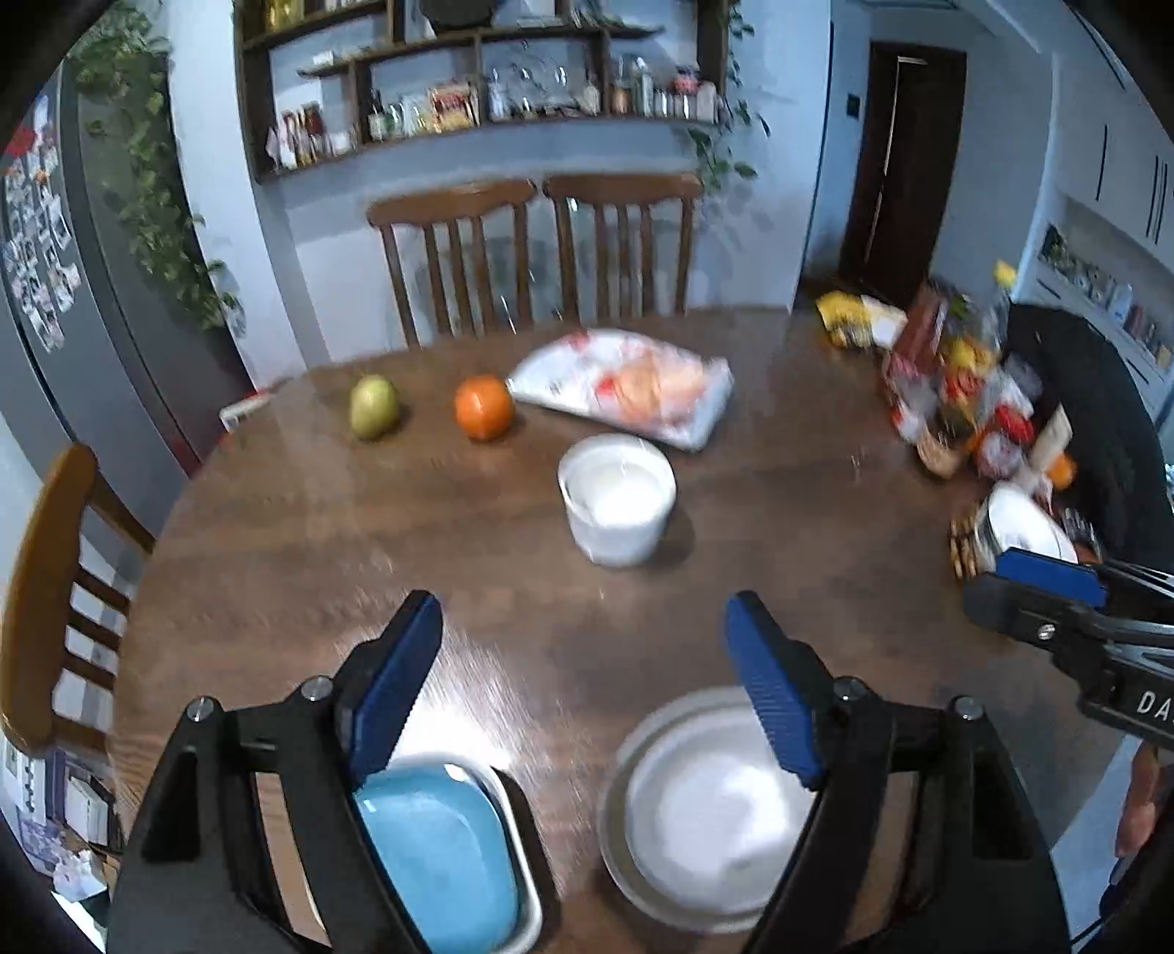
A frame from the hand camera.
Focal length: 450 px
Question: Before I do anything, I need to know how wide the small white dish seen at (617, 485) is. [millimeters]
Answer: 82 mm

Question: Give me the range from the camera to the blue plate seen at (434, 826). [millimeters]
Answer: 201 mm

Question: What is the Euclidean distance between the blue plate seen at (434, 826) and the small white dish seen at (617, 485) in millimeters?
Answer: 283 mm

